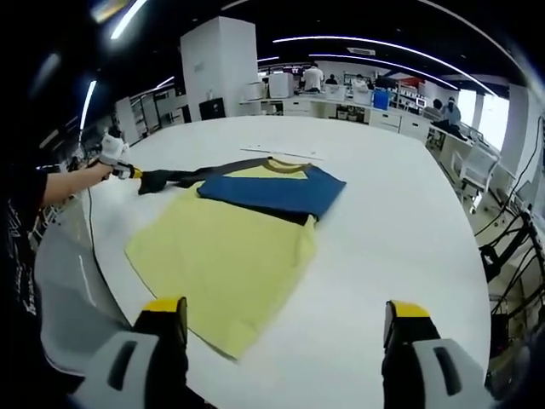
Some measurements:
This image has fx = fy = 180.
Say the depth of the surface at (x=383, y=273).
21.6 centimeters
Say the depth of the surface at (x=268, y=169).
44.9 centimeters
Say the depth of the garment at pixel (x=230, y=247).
26.7 centimeters
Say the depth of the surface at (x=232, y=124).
95.8 centimeters
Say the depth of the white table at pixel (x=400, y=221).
28.7 centimeters
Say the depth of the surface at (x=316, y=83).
338.4 centimeters
